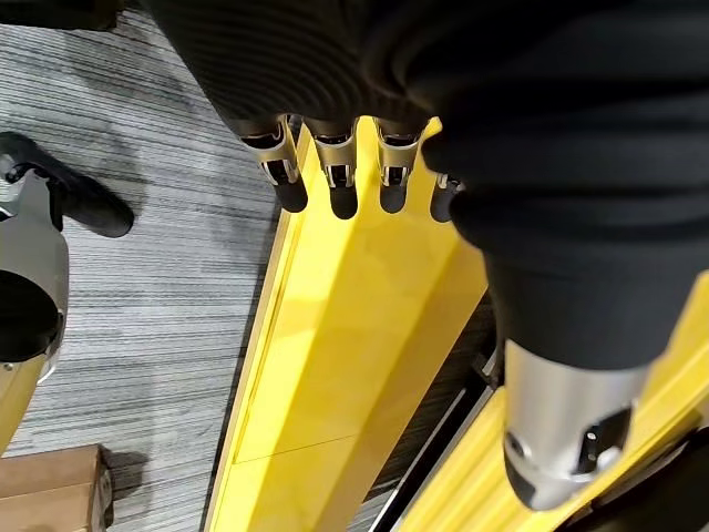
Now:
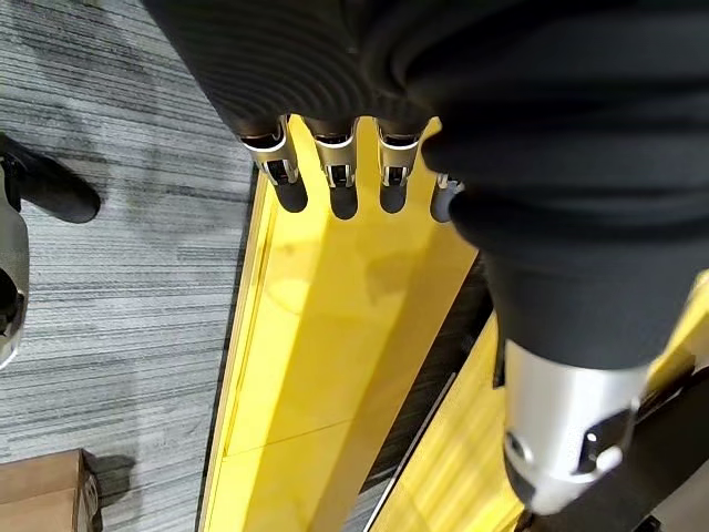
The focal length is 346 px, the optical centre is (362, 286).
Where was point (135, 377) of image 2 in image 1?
[154, 380]
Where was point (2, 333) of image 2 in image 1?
[44, 352]
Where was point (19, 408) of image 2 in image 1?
[44, 404]
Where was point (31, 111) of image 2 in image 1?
[76, 134]
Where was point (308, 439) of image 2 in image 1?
[314, 451]
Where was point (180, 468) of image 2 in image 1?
[190, 467]
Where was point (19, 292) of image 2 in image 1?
[59, 311]
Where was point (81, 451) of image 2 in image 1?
[99, 447]
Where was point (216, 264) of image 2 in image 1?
[237, 277]
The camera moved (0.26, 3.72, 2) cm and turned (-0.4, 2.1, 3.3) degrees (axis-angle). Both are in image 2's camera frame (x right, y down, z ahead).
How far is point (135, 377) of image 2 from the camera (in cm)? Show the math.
Same point in image 1: (154, 380)
Lens distortion: small
Without the rotation = (154, 380) rotated by (0.4, -2.1, -3.3) degrees = (143, 392)
Disparity in y = 392 − 377 = 15 px
Pixels from centre = 392 − 286 = 106 px
Depth = (focal length × move down − pixels from centre × move ahead) ÷ disparity = (346 × 3.72 − 106 × 2) ÷ 15 = (1287.12 − 212) ÷ 15 = 1075.12 ÷ 15 = 71.7 cm
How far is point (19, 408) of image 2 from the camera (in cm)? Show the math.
Same point in image 1: (44, 404)
Lens distortion: small
Without the rotation = (44, 404) rotated by (0.4, -2.1, -3.3) degrees = (28, 424)
Disparity in y = 424 − 408 = 16 px
Pixels from centre = 424 − 286 = 138 px
Depth = (focal length × move down − pixels from centre × move ahead) ÷ disparity = (346 × 3.72 − 138 × 2) ÷ 16 = (1287.12 − 276) ÷ 16 = 1011.12 ÷ 16 = 63.2 cm
